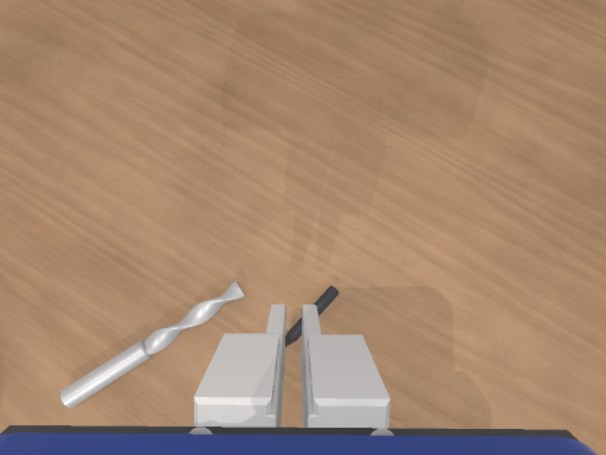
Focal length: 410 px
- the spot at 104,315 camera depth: 19.5 cm
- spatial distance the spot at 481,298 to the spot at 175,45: 21.7 cm
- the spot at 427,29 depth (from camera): 24.0 cm
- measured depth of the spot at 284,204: 21.0 cm
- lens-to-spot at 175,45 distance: 23.7 cm
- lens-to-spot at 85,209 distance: 21.0 cm
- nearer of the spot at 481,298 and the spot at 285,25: The spot at 481,298
